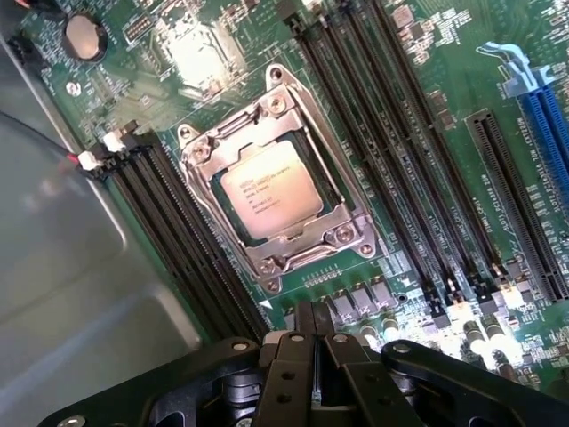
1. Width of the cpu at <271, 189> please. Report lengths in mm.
43 mm.
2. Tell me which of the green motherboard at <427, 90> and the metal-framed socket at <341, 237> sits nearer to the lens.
The green motherboard.
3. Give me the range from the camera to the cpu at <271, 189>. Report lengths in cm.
17.3 cm.
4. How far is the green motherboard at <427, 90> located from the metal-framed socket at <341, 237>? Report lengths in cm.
7.6 cm.
